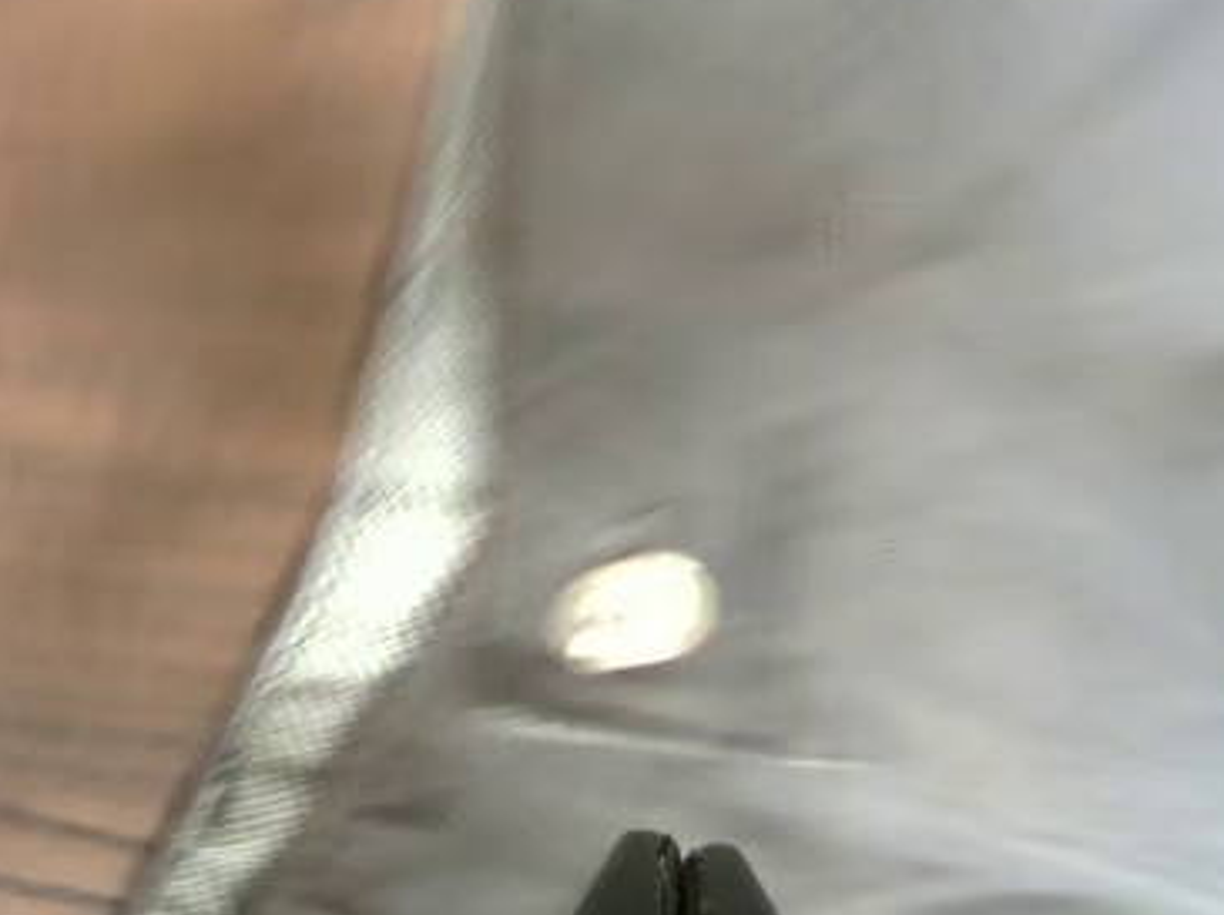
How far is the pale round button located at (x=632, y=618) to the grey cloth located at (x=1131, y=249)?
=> 3.9in.
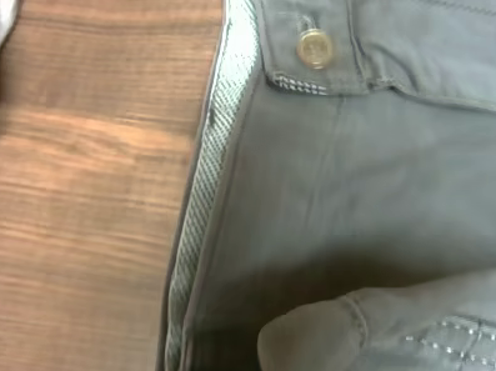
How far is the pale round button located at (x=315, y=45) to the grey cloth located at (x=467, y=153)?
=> 3.5in.
